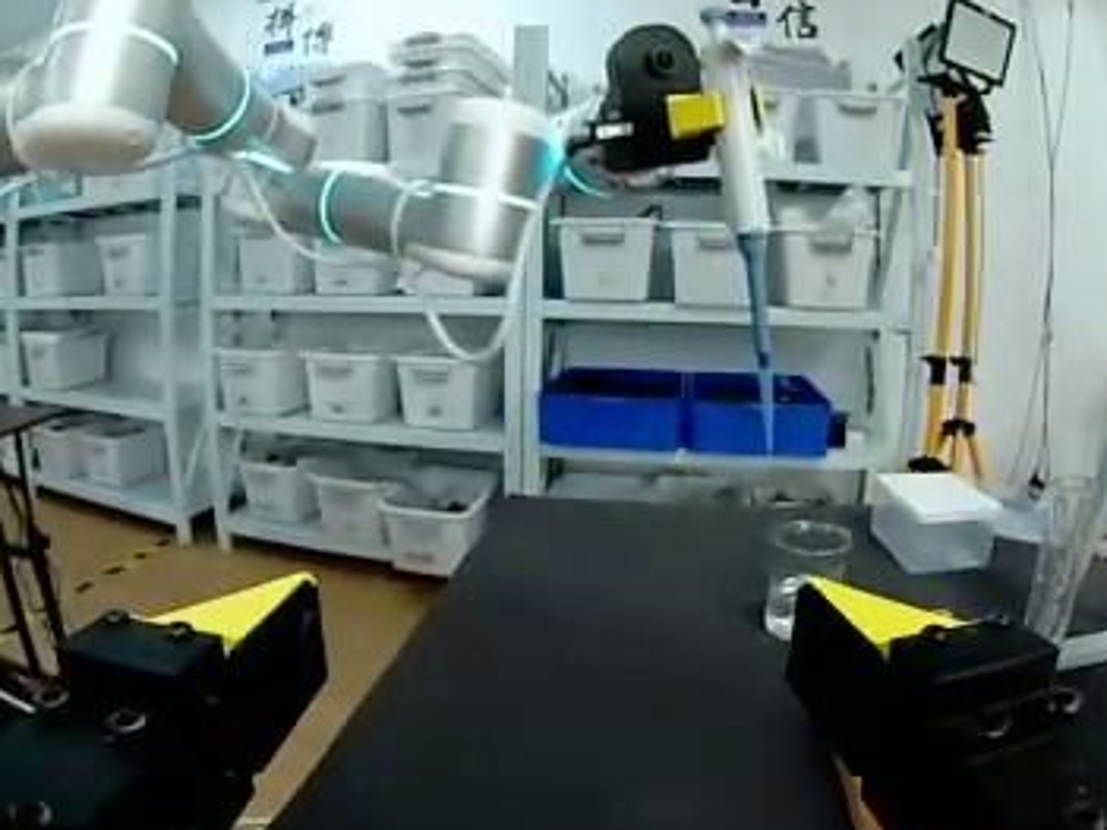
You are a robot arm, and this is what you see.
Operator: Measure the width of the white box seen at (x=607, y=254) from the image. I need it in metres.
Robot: 0.249 m.
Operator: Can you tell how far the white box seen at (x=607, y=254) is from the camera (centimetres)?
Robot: 185.6 cm.
